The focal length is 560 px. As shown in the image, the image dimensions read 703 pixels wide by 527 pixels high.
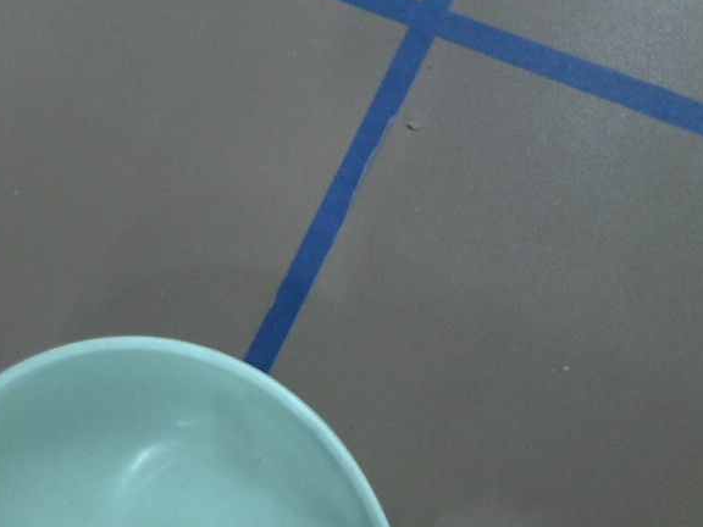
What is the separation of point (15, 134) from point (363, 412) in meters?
0.167

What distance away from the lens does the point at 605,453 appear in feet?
0.577

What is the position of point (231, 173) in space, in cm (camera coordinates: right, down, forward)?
(-4.3, -3.2, 20.0)

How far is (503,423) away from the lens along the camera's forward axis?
0.180 metres

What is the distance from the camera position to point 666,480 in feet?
0.568

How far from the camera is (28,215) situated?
207 millimetres

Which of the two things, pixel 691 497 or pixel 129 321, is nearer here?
pixel 691 497

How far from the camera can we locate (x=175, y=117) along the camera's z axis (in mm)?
205

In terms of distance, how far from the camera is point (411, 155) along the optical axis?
0.193 metres

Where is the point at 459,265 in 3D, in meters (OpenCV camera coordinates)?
(0.036, 0.001, 0.187)

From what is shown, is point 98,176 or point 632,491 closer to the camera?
point 632,491

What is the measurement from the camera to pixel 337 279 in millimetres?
191

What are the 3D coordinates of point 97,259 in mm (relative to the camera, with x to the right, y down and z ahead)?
(-92, -2, 202)

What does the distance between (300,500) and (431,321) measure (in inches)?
2.80

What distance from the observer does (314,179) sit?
19.6cm

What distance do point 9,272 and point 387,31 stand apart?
16.4cm

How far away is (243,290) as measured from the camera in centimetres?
19.5

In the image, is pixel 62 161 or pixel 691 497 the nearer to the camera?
pixel 691 497

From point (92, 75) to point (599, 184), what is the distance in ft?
0.614

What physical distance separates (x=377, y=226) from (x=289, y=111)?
0.052 m

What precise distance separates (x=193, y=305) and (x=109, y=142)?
70 millimetres
